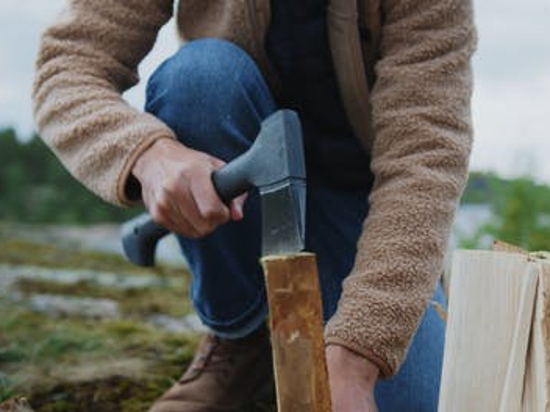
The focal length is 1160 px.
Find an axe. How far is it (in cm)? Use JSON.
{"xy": [241, 177], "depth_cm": 115.1}
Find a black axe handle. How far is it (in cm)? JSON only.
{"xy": [153, 233], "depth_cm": 146.6}
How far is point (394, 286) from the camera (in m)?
1.242
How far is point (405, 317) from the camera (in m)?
1.242
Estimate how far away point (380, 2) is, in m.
1.383
